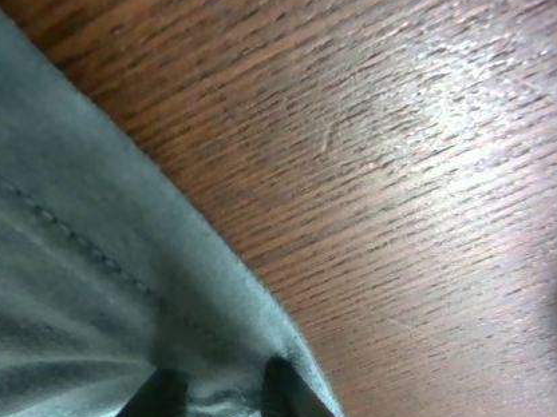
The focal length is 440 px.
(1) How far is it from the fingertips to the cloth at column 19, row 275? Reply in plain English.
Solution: Straight-line range from the fingertips to the cloth at column 19, row 275: 0.048 m.
